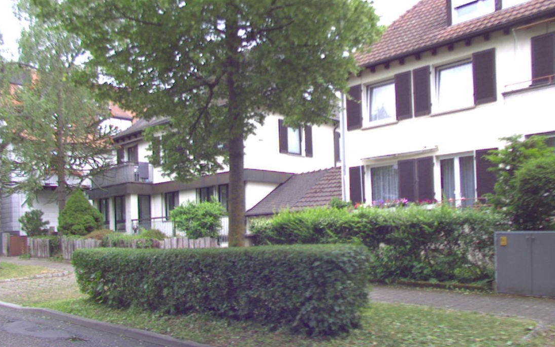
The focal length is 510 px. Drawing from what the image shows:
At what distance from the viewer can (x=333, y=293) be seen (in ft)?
19.3

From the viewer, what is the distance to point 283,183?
22964 mm

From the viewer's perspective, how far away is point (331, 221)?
1210cm

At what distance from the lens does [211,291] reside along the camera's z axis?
7274 mm

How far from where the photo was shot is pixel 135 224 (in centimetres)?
2580

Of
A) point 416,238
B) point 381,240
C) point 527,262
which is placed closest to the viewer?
point 527,262

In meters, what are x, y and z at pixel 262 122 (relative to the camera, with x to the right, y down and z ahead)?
(-0.23, -0.75, 7.91)

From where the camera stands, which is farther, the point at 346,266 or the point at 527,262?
the point at 527,262

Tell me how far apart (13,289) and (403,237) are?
10.0 metres

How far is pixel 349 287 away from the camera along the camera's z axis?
564 centimetres

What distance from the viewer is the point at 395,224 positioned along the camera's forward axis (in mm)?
10614

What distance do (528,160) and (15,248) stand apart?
2610 cm

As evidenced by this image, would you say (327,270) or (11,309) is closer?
(327,270)

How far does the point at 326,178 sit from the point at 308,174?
1.69 meters

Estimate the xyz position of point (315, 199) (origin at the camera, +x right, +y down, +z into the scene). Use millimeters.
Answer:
(1501, 1003, 19835)

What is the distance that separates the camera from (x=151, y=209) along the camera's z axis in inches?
1219

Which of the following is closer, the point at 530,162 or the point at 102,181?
the point at 530,162

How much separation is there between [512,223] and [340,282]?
585cm

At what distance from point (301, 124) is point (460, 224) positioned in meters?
3.64

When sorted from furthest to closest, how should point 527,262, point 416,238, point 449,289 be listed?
point 416,238 → point 449,289 → point 527,262

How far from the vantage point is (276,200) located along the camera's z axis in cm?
2158

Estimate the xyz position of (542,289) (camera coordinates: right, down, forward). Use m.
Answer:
(4.55, 1.94, 8.46)

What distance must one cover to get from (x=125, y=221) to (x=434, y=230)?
1930cm
